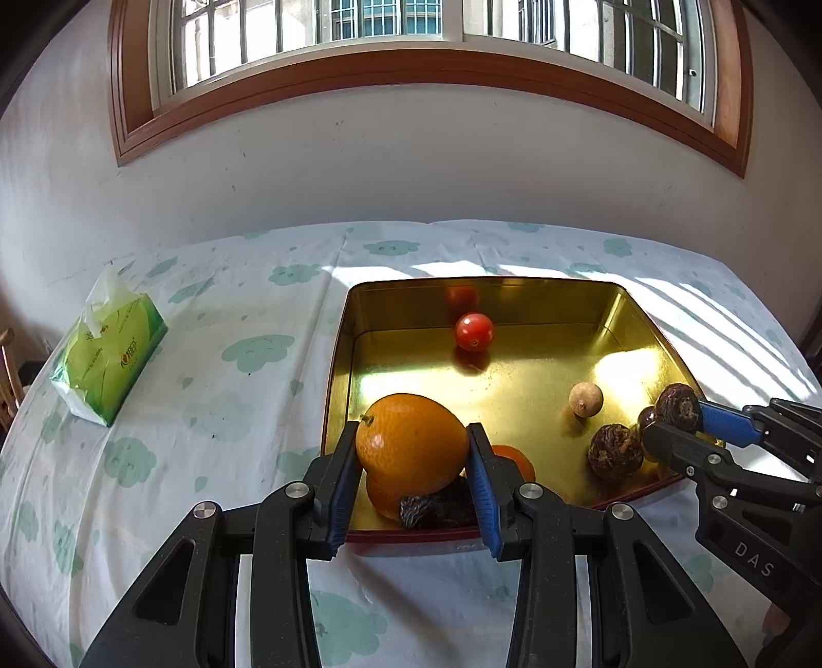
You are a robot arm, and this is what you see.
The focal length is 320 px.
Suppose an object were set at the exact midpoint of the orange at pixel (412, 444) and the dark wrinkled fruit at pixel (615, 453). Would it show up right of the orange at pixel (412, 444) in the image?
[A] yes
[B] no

[A]

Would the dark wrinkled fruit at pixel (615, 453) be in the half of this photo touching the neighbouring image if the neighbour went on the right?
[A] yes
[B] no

[A]

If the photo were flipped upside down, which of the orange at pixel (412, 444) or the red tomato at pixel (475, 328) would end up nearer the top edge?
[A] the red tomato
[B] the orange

[B]

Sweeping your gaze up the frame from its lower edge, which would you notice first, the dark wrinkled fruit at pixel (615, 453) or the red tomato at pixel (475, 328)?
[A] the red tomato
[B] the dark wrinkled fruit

[B]

